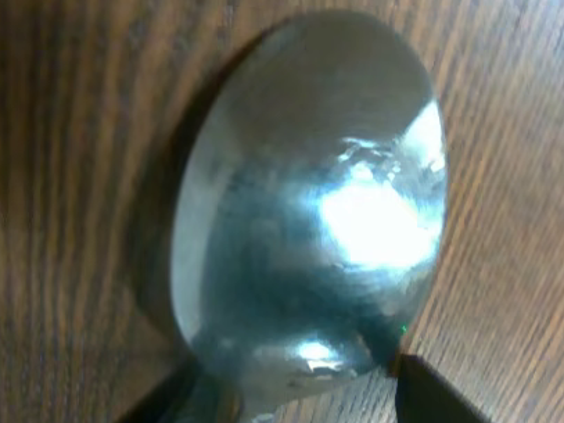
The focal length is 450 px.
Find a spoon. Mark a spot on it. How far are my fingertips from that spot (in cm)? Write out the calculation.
Where the fingertips would meet: at (301, 374), depth ≈ 9.5 cm
Spoon: at (311, 215), depth ≈ 7.3 cm
Forward = object depth − fingertip depth = 7.3 − 9.5 = -2.2 cm
Right of the fingertips ≈ 0.2 cm
Down from the fingertips ≈ -3.4 cm
Straight-line distance = √(forward² + right² + down²) = √((-2.2)² + 0.2² + (-3.4)²) = 4.1 cm
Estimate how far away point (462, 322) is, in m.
0.09
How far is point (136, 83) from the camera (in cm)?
7.3
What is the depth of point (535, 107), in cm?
7.7
